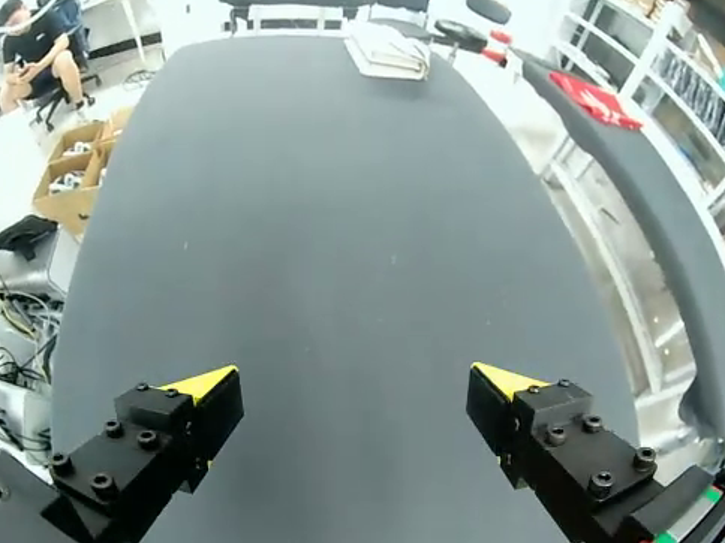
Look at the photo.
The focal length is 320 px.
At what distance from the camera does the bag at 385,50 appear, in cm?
I'd say 51.0 cm.
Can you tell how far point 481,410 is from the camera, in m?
It's roughly 0.101 m from the lens.
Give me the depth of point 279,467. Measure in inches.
Estimated at 8.7 in.
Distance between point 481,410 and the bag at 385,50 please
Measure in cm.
Around 63.3 cm, point to point.
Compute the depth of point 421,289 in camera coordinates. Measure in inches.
Looks like 13.0 in.
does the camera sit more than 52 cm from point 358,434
no
